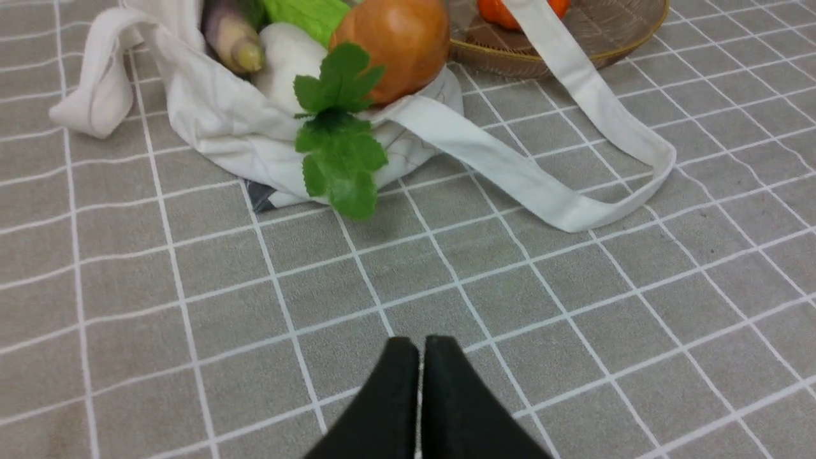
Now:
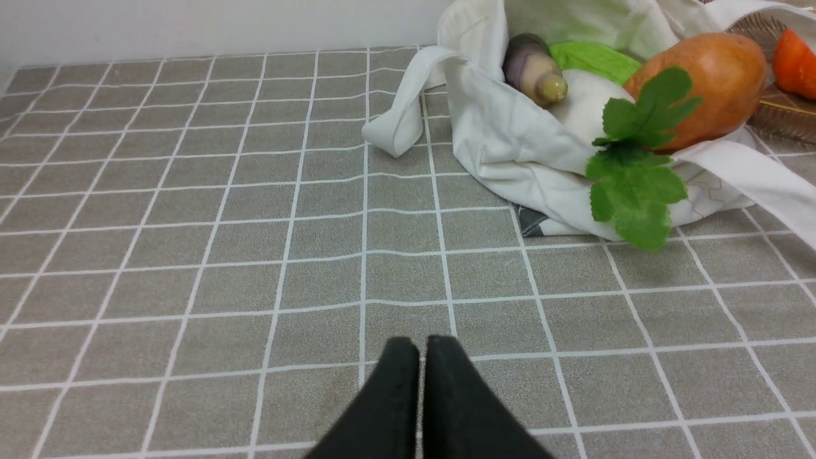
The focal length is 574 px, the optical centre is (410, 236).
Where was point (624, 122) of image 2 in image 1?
[316, 97]
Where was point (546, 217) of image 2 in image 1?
[273, 189]
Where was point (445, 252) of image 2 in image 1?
[172, 245]
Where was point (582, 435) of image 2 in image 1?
[322, 408]
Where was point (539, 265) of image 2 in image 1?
[273, 241]
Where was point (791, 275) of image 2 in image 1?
[492, 209]
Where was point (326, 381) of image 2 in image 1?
[50, 425]
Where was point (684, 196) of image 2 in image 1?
[386, 161]
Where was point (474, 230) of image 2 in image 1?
[202, 213]
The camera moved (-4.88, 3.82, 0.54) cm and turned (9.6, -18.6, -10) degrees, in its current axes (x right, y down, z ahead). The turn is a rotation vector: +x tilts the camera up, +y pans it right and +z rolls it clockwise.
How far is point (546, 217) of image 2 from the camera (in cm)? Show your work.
Match in image 1: (273, 189)
Lens distortion: small
Corrected for the turn = (273, 189) rotated by (-9.6, 18.6, 10) degrees = (463, 279)
Parallax in x = 463 - 546 = -83 px
Pixels from centre = 463 - 410 = 53 px
Depth = (focal length * move right - pixels from centre * move ahead) / parallax = (574 * (-4.88) - 53 * 0.54) / (-83) = (-2801.12 - 28.62) / (-83) = -2829.74 / (-83) = 34.1 cm
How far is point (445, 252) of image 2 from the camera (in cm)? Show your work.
Match in image 1: (172, 245)
Lens distortion: small
Corrected for the turn = (172, 245) rotated by (-9.6, 18.6, 10) degrees = (362, 315)
Parallax in x = 362 - 445 = -83 px
Pixels from centre = 362 - 410 = -48 px
Depth = (focal length * move right - pixels from centre * move ahead) / parallax = (574 * (-4.88) - (-48) * 0.54) / (-83) = (-2801.12 - (-25.92)) / (-83) = -2775.2 / (-83) = 33.4 cm
